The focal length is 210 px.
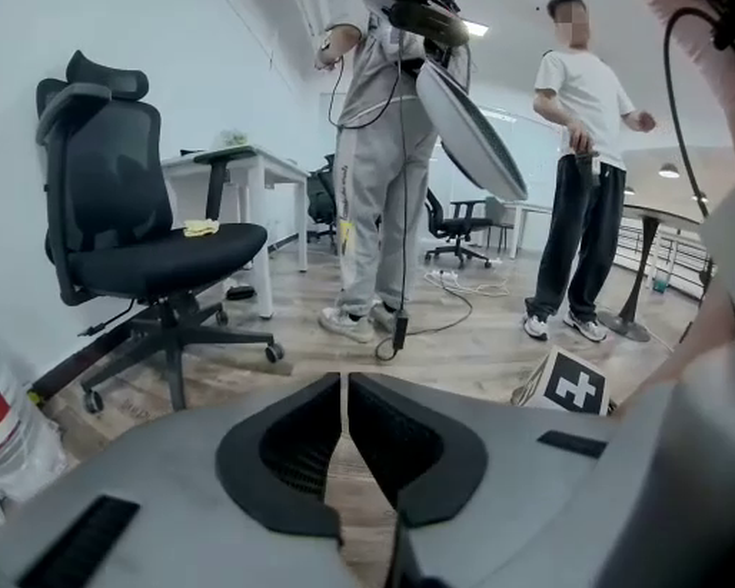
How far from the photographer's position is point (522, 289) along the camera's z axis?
153.1cm

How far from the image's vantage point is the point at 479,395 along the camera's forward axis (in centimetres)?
62.8

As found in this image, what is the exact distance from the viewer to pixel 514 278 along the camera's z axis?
1788 mm

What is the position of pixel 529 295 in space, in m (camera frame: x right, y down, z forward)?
(1.182, 0.033, 1.417)

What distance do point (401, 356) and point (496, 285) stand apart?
1207mm

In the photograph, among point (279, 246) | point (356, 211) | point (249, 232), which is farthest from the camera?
point (279, 246)

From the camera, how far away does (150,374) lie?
50.2 centimetres

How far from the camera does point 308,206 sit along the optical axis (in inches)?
105.09

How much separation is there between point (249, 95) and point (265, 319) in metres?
1.804

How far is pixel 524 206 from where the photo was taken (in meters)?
2.377

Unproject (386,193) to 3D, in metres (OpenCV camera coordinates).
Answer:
(0.080, -0.382, 0.776)

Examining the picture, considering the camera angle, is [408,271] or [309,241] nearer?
[408,271]

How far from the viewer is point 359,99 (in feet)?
1.917

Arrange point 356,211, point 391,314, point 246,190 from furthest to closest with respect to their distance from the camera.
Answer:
1. point 246,190
2. point 391,314
3. point 356,211

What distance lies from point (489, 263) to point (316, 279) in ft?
5.623

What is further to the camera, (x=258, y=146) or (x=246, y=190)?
(x=246, y=190)

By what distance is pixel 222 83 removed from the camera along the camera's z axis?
834mm

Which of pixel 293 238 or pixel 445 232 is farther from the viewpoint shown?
pixel 293 238

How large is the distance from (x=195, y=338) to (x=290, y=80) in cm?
309.5

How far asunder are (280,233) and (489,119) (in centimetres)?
377.3

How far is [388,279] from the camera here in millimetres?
902

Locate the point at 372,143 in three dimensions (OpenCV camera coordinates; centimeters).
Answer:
(2.8, -50.5, 63.1)

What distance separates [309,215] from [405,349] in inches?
98.66
